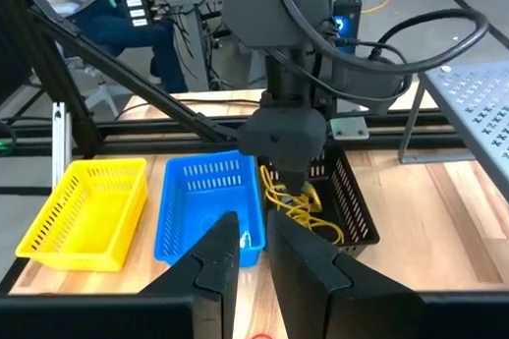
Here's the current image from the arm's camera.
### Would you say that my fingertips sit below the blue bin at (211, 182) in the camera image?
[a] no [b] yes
b

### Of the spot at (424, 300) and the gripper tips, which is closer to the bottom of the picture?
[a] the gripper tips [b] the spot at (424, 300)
b

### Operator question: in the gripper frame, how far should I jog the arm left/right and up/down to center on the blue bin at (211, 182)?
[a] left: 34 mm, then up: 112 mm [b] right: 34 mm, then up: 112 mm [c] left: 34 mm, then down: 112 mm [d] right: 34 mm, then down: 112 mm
c

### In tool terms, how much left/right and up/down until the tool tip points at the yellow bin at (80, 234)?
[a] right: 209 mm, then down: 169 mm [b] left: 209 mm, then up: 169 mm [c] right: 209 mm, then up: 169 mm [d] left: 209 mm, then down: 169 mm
d

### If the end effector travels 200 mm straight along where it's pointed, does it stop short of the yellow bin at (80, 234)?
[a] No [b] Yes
b

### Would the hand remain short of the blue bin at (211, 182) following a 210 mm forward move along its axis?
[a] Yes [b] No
a

